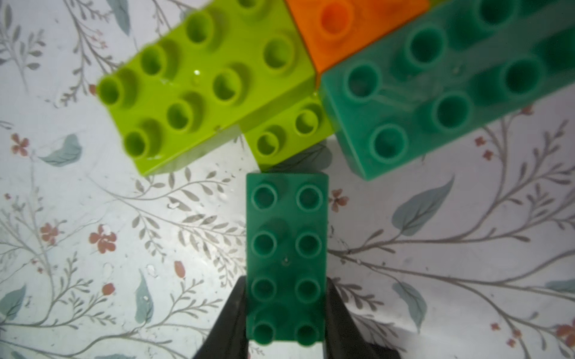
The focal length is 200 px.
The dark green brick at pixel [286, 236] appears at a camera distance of 3.0 inches.
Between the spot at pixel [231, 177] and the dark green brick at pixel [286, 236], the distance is 1.7 inches.
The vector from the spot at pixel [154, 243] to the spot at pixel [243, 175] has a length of 2.5 inches.
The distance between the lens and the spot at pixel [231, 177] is 4.1 inches.
